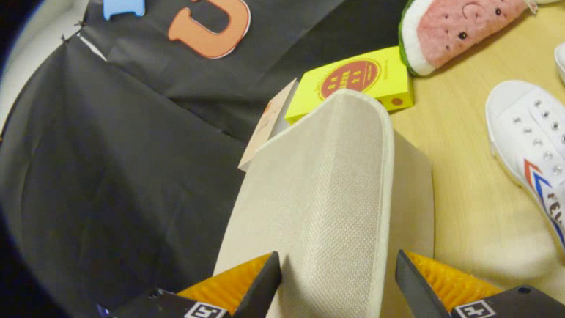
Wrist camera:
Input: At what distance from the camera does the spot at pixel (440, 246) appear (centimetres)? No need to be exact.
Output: 20 centimetres from the camera.
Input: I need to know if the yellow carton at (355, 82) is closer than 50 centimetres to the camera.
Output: yes
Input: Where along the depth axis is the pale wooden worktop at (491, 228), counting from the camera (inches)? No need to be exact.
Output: Close to 6 inches.
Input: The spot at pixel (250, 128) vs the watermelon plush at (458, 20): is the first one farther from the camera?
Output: yes
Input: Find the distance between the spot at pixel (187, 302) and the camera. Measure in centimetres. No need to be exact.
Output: Approximately 8 centimetres.
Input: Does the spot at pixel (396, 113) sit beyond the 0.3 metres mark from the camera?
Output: yes
